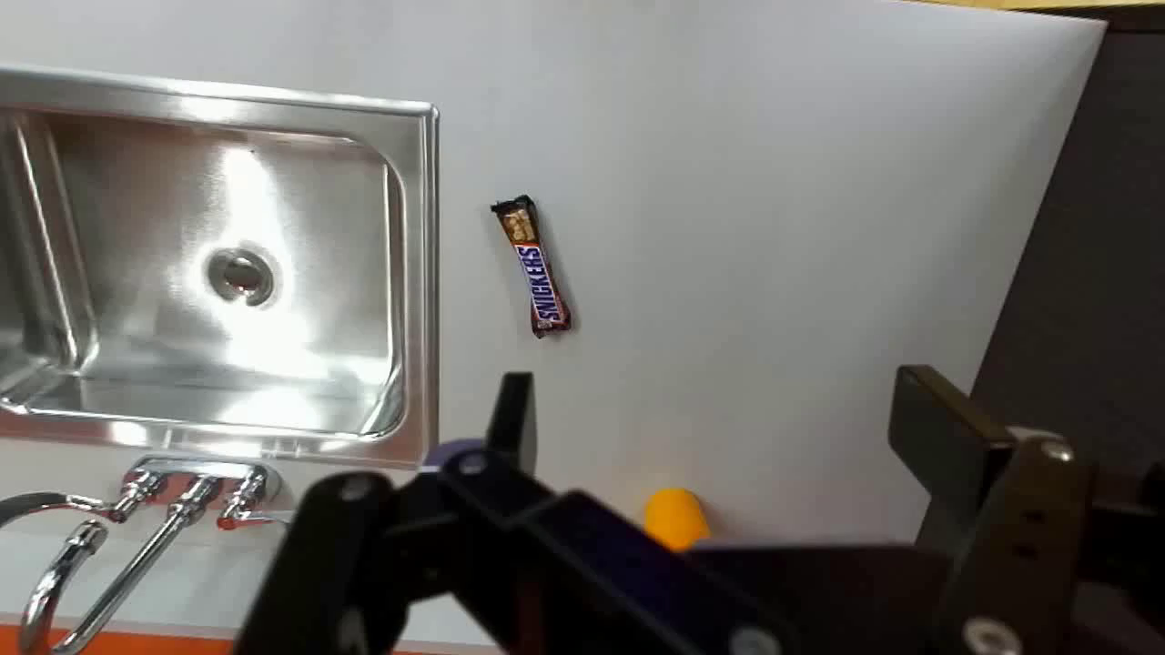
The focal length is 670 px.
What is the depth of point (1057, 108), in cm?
54.4
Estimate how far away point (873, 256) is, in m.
0.596
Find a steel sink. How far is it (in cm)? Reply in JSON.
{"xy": [227, 104], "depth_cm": 54.6}
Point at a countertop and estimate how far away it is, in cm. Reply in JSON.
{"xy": [774, 226], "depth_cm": 58.5}
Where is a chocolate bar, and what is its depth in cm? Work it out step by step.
Location: (537, 274)
Edges: (511, 200), (556, 333)
Span in pixels = √((556 − 511)² + (333 − 200)²) = 140 px
Physical span ≈ 12.5 cm
Distance = focal length × physical span ÷ span in pixels = 670 × 12.5 ÷ 140 = 59.8 cm
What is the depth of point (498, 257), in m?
0.601
